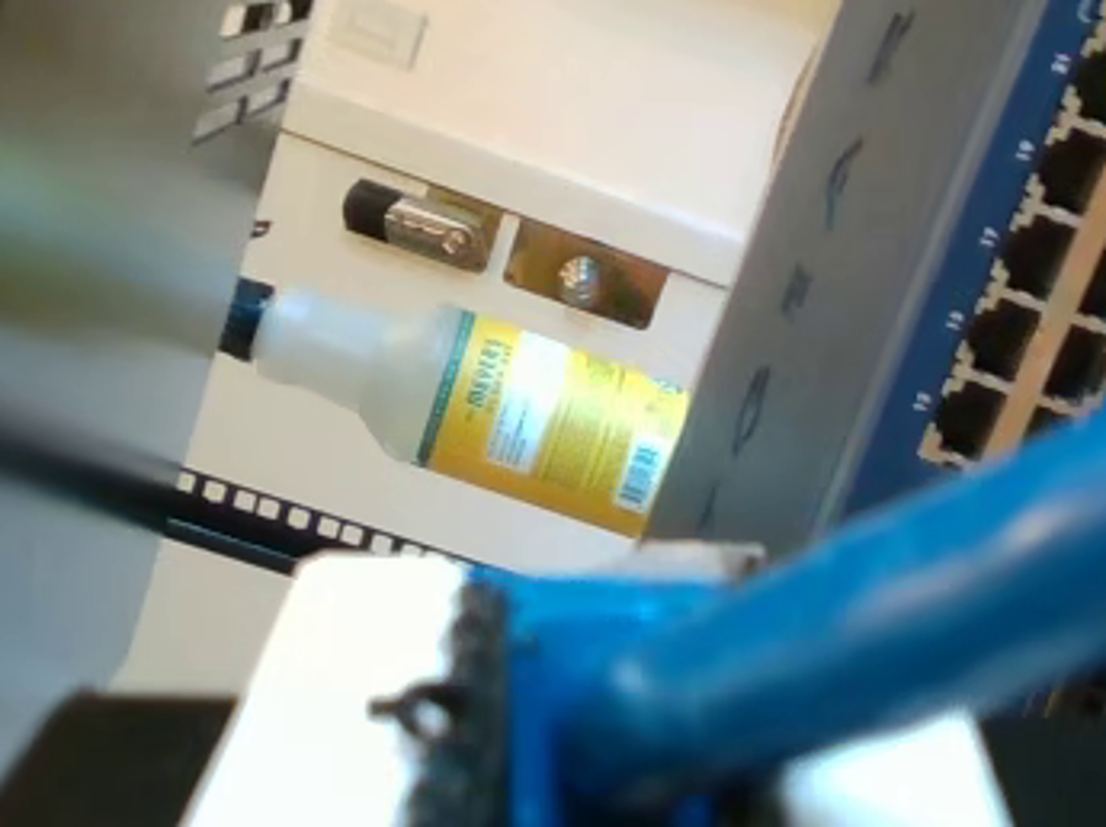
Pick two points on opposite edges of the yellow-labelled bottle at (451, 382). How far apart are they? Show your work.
Real size ≈ 6.6 cm
Endpoints: (423, 467), (474, 314)
Size in pixels = sqrt((474 - 423)^2 + (467 - 314)^2) = 161 px
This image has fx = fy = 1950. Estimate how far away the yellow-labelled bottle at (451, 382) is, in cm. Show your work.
Distance from the camera = focal length * real size / size in pixels = 1950 * 6.6 / 161 = 79.9 cm
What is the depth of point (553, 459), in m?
0.801
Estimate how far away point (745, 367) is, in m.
0.473
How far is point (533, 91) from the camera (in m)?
2.684
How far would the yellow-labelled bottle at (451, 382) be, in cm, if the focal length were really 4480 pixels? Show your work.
Distance from the camera = focal length * real size / size in pixels = 4480 * 6.6 / 161 = 183.7 cm
